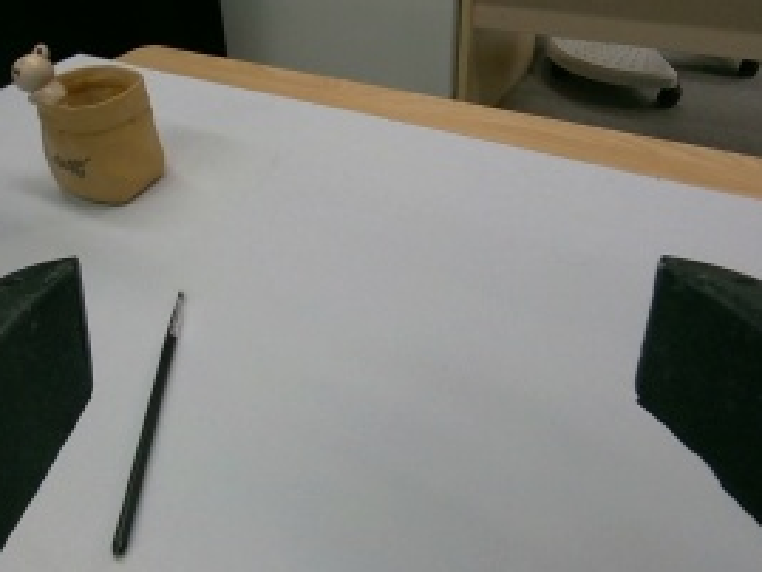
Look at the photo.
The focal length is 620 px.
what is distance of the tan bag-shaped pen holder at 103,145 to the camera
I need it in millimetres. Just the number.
409
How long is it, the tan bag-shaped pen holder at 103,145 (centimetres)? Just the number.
10.1
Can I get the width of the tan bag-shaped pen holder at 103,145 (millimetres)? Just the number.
72
